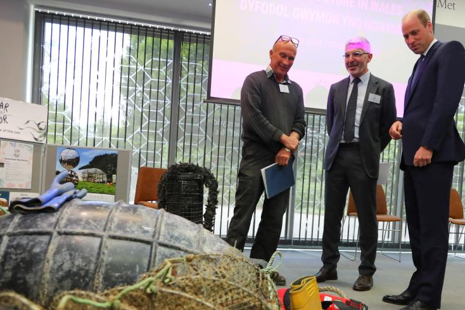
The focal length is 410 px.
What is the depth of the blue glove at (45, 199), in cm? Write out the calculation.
Opposite edges: (8, 209), (69, 173)
Real size ≈ 15.7 cm
Apparent size = √((69 − 8)² + (209 − 173)²) = 71 px
Distance from the camera = focal length × real size / apparent size = 410 × 15.7 / 71 = 90.7 cm
